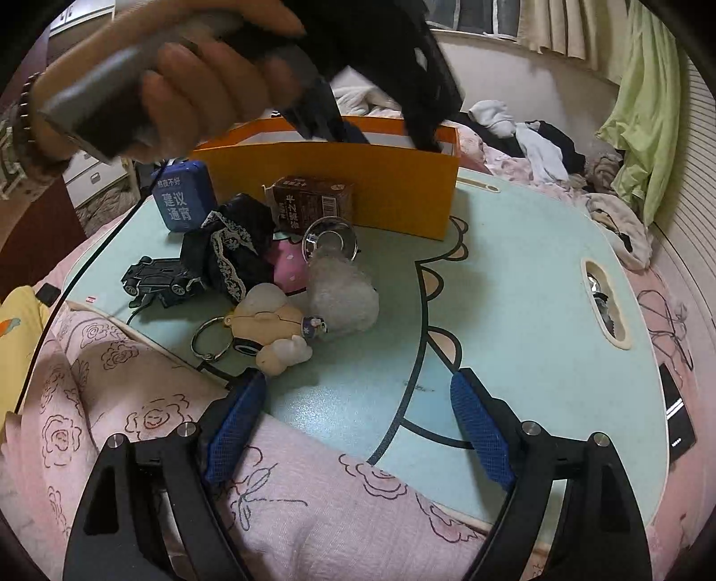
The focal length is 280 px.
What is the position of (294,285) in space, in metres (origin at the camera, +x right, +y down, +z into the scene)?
(-0.036, -0.010, 0.164)

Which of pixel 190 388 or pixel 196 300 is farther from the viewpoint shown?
pixel 196 300

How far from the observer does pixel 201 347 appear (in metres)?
0.137

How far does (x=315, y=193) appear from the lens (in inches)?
6.92

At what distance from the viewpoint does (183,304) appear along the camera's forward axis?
15.9 centimetres

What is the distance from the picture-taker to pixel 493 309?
5.89 inches

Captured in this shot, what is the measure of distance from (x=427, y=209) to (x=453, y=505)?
0.177m

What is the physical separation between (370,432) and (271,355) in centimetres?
5.4

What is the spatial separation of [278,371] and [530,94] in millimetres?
1473

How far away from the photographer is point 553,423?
0.328ft

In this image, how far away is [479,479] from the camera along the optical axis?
8.7cm

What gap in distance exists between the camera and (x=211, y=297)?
162mm

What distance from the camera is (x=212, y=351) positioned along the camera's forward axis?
0.136 metres

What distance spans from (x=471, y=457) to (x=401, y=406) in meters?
0.039

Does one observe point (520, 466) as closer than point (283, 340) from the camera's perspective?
Yes

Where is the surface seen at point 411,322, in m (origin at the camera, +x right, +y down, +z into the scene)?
(0.030, 0.011, 0.146)

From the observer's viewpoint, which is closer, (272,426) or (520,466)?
(520,466)

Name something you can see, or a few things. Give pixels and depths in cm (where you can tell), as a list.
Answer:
- blue tin (181, 197)
- glass (329, 239)
- tabletop (515, 291)
- toy car (161, 279)
- drink carton (309, 201): 18.1 cm
